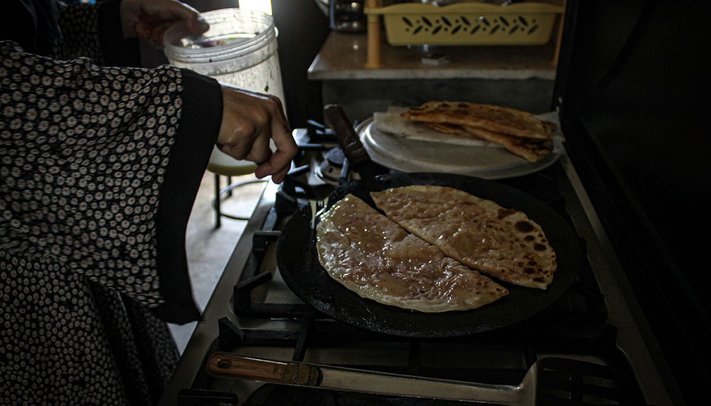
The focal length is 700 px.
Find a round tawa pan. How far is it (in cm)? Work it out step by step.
Position in the image: (413, 320)
Edges: (281, 271), (579, 260)
Apparent size = √((579 - 281)² + (271 - 260)²) = 298 px
Real size ≈ 31.0 cm
Distance from the camera = focal length · real size / apparent size = 700 · 31.0 / 298 = 72.8 cm
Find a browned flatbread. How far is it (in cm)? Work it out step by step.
Position in the image: (396, 263)
Edges: (316, 227), (490, 302)
Apparent size = √((490 - 316)² + (302 - 227)²) = 189 px
Real size ≈ 21.1 cm
Distance from the camera = focal length · real size / apparent size = 700 · 21.1 / 189 = 78.1 cm
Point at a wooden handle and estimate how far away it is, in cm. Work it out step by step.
Position in the image: (262, 369)
Edges: (207, 363), (320, 376)
Apparent size = √((320 - 207)² + (376 - 363)²) = 114 px
Real size ≈ 10.1 cm
Distance from the camera = focal length · real size / apparent size = 700 · 10.1 / 114 = 62.0 cm
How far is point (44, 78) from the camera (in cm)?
64.2
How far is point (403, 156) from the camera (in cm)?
101.6
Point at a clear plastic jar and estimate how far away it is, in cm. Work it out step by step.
Position in the image: (231, 50)
Edges: (166, 35), (278, 61)
Apparent size = √((278 - 166)² + (61 - 35)²) = 115 px
Real size ≈ 17.7 cm
Distance from the camera = focal length · real size / apparent size = 700 · 17.7 / 115 = 107.7 cm
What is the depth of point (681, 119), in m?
0.613
